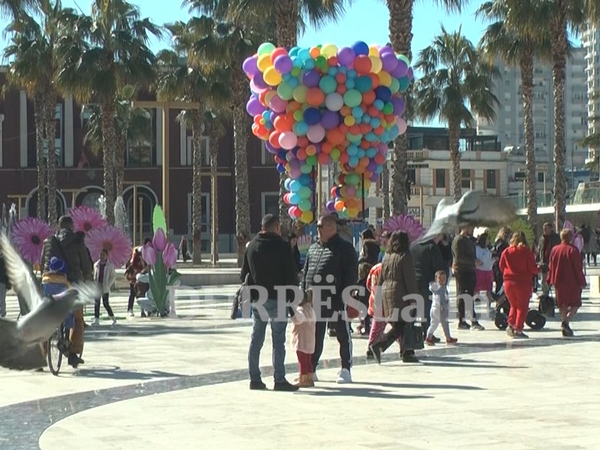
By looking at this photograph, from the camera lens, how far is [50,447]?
8.75 meters

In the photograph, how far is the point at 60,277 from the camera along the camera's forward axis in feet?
44.6

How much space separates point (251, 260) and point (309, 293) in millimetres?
705

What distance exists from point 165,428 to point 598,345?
776cm

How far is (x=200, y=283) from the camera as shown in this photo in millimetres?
33058

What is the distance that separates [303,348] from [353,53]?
13.4 meters

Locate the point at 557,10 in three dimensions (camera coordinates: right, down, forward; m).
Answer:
(7.22, -6.00, 34.31)

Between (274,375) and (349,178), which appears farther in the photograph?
(349,178)

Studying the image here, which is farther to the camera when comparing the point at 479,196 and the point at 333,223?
the point at 479,196

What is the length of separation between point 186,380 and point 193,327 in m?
7.15

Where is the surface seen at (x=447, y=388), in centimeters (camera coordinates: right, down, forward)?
(138, 153, 1151)

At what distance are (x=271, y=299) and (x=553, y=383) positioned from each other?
280 centimetres

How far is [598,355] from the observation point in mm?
14222

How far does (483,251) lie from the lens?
61.4 ft

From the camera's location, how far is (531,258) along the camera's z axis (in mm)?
16034

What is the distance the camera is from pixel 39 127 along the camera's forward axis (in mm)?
49339

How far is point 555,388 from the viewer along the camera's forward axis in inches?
446

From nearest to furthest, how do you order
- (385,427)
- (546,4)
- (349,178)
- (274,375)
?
(385,427), (274,375), (349,178), (546,4)

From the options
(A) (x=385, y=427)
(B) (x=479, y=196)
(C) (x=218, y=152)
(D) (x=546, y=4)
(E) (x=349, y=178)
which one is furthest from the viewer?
(C) (x=218, y=152)

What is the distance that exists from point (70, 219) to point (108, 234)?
3238 millimetres

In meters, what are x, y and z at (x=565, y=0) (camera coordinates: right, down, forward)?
(7.39, -6.24, 34.02)

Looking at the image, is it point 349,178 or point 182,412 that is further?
point 349,178

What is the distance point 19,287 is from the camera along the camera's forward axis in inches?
354
